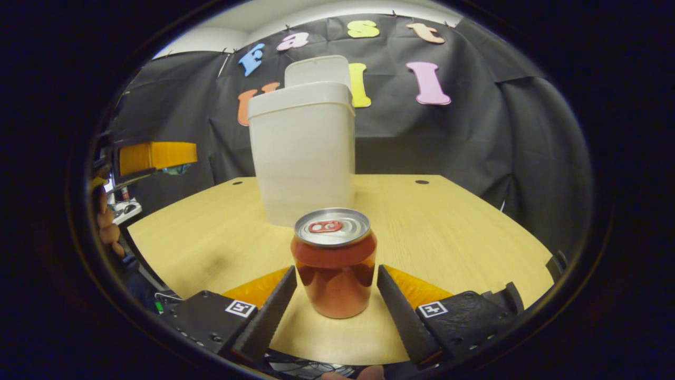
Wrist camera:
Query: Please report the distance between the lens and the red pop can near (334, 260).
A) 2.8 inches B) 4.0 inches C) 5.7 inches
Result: B
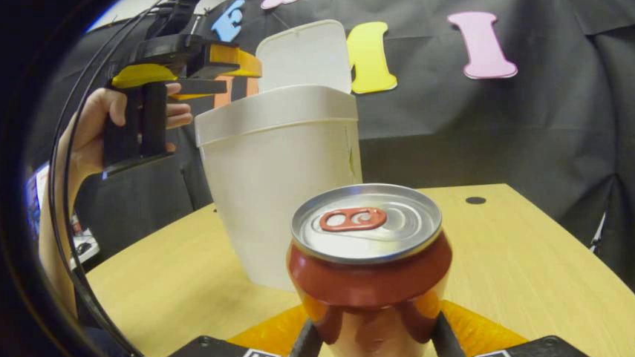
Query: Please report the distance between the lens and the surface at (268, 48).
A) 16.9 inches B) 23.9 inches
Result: A
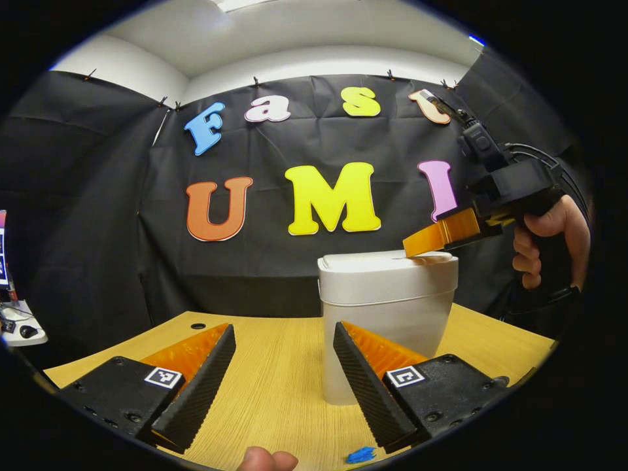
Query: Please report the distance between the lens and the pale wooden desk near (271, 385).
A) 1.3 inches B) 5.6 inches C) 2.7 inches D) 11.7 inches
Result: D
